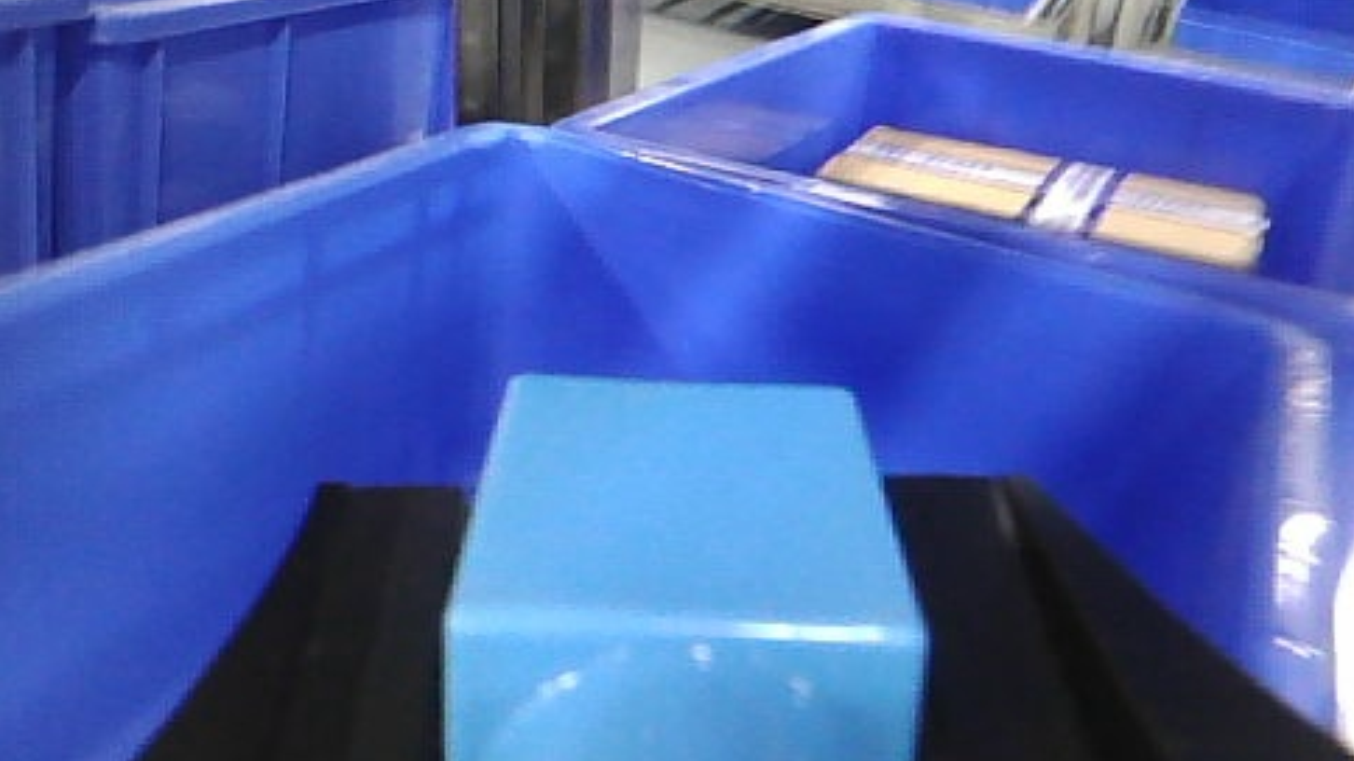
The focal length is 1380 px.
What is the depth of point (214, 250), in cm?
40.9
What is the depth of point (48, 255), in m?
0.640
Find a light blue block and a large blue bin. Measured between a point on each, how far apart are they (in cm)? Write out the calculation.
Light blue block: at (686, 636), depth ~ 9.0 cm
Large blue bin: at (40, 482), depth ~ 36.9 cm
Difference in the image plane ~ 17.2 cm
Depth difference = 36.9 - 9.0 = 27.9 cm
Total distance = sqrt(difference in the image plane**2 + depth difference**2) = sqrt(17.2**2 + 27.9**2) = 32.8 cm
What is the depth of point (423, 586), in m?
0.098
